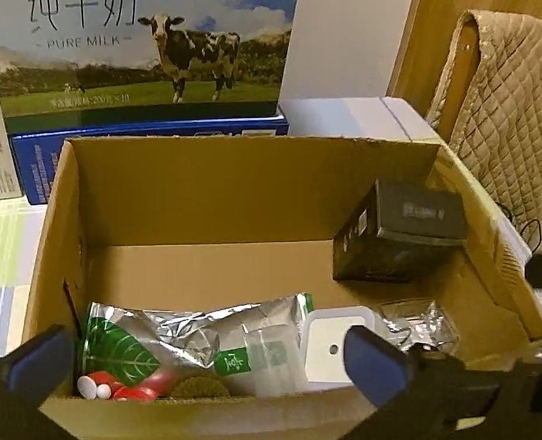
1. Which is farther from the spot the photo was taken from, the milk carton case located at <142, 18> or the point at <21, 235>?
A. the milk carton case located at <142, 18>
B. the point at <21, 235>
B. the point at <21, 235>
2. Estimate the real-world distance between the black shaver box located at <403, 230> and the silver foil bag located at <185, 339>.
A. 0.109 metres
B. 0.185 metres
B. 0.185 metres
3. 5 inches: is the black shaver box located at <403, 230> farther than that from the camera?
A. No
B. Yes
B. Yes
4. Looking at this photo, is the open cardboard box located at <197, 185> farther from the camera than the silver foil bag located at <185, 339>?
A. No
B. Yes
B. Yes
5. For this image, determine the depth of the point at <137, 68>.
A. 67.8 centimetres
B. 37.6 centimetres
B. 37.6 centimetres
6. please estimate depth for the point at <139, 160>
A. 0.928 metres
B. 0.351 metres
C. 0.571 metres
B. 0.351 metres
